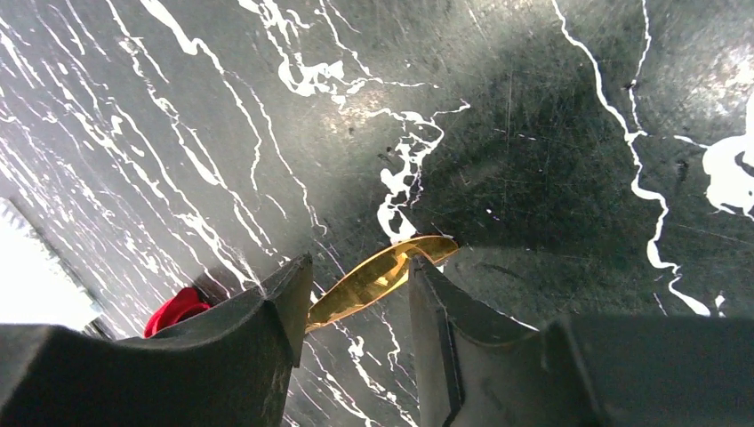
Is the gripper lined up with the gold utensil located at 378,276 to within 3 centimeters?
Yes
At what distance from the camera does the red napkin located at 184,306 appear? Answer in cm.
Approx. 32.7 centimeters
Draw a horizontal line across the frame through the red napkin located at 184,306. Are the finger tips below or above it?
Above
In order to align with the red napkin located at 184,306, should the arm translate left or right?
Left
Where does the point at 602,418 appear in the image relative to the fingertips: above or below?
Below
